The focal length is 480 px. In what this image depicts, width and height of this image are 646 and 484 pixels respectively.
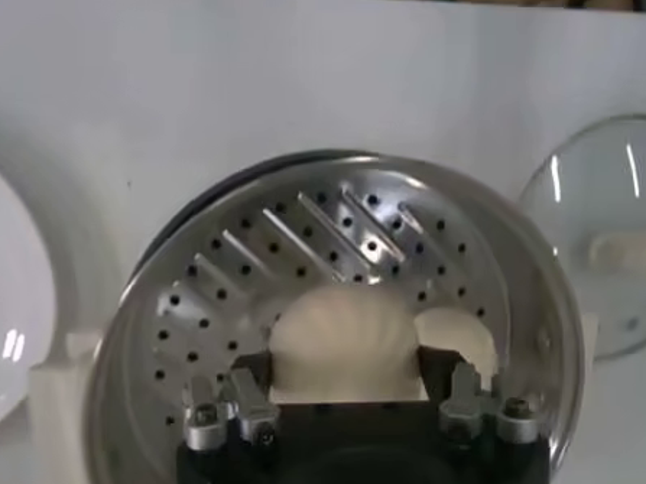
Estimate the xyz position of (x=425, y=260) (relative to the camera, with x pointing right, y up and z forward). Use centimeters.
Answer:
(7.4, -1.4, 33.8)

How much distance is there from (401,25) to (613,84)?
249 millimetres

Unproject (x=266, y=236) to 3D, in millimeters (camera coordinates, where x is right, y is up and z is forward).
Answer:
(-36, 3, 311)

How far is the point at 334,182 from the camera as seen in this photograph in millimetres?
313

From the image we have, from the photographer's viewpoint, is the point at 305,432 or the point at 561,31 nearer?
the point at 305,432

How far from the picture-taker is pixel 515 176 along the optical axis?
50.7 cm

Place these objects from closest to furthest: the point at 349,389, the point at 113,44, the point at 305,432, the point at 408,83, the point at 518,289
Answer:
the point at 305,432 → the point at 349,389 → the point at 518,289 → the point at 113,44 → the point at 408,83

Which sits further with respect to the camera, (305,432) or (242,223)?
(242,223)

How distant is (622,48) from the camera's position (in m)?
0.500

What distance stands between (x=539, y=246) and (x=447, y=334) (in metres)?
0.086

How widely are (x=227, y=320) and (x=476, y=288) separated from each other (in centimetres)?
18.1

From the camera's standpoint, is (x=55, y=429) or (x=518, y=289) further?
(x=518, y=289)

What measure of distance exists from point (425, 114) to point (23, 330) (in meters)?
0.422

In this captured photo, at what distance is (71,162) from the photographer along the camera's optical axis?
16.42 inches

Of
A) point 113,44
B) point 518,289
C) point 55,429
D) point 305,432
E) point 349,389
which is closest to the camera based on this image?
point 305,432

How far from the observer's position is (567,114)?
0.504m

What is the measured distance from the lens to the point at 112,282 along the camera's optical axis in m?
0.445

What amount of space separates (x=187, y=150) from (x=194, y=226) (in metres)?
0.168

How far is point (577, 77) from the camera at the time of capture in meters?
0.497

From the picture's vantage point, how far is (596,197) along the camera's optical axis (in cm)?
52.8

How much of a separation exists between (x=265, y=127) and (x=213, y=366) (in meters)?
0.226

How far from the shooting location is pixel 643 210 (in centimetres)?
54.3

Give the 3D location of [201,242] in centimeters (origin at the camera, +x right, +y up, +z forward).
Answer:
(-7.6, 0.0, 30.1)
